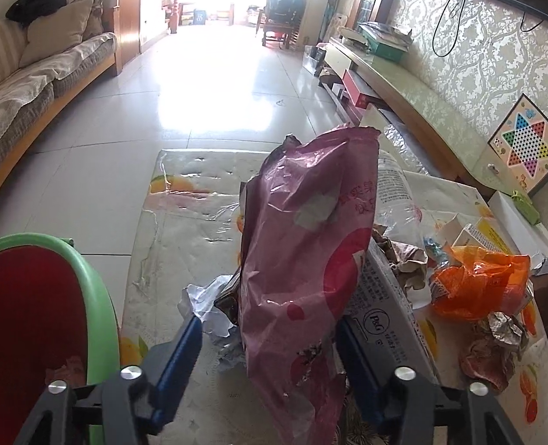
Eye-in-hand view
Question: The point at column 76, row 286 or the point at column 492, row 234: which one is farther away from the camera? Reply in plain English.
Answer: The point at column 492, row 234, by depth.

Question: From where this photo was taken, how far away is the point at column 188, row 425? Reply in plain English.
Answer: About 0.130 m.

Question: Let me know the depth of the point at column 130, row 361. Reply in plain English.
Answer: Somewhere near 0.148 m.

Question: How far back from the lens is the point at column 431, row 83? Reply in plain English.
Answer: Somewhere near 1.149 m.

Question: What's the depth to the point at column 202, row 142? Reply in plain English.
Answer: Estimated at 1.088 m.

